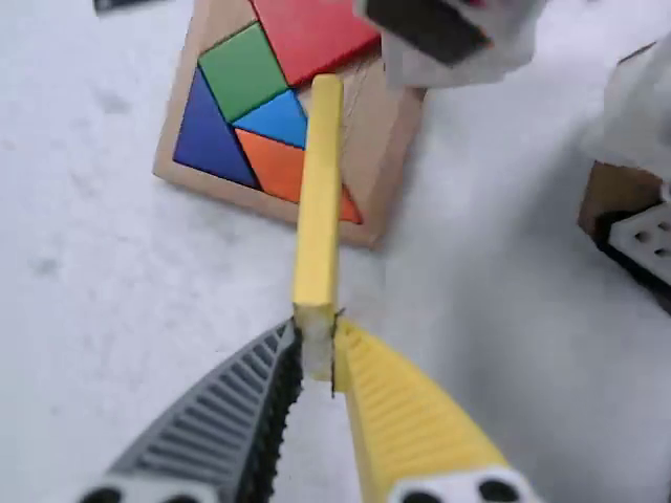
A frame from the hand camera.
What's the range from the camera to the light blue triangle at <275, 118>? About 9.1 inches from the camera.
Ignore everything else; how wide is the green square at <242, 70>? It's about 1.4 inches across.
How far would I have to move to get from the light blue triangle at <275, 118> to the dark blue triangle at <208, 135> in a straight line? They're about 1.4 inches apart.
